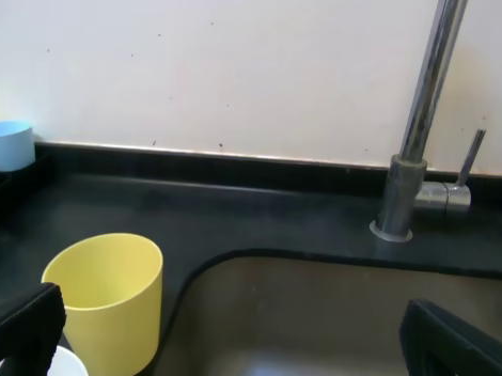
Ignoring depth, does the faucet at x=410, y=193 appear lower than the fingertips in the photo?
No.
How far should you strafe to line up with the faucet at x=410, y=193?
To line the gripper up with the faucet at x=410, y=193, it needs to move 18.0 cm right.
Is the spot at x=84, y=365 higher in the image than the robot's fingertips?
No.
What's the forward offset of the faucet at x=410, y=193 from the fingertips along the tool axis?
The forward distance from the fingertips along the gripper's pointing direction to the faucet at x=410, y=193 is 24.9 cm.
